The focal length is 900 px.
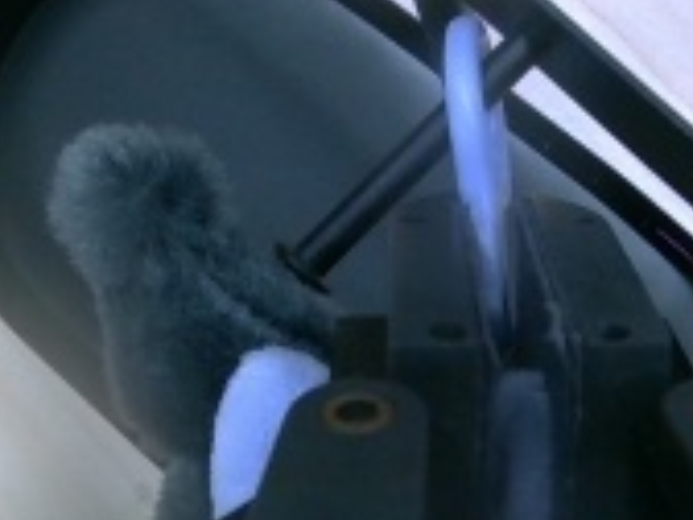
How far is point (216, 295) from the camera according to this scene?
0.089 meters

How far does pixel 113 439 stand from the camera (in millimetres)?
311

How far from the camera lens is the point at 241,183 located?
0.306 metres

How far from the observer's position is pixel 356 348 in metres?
0.086

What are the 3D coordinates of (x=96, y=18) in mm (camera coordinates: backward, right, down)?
(-318, -87, -85)

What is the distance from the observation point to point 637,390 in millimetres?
76

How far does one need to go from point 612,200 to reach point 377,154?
7.7 centimetres

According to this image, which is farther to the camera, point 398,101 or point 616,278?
point 398,101

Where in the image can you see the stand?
[406, 158]

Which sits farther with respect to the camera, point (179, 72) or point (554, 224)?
point (179, 72)

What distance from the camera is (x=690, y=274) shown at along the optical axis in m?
0.271

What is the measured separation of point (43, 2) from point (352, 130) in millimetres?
121

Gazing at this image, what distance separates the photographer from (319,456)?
0.067 meters

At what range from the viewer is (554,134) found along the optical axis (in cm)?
26.1

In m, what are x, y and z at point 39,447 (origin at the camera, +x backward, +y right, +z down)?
(-0.317, -0.104, 0.064)

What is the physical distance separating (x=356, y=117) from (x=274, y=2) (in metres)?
0.050

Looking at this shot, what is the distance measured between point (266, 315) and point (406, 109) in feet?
0.697
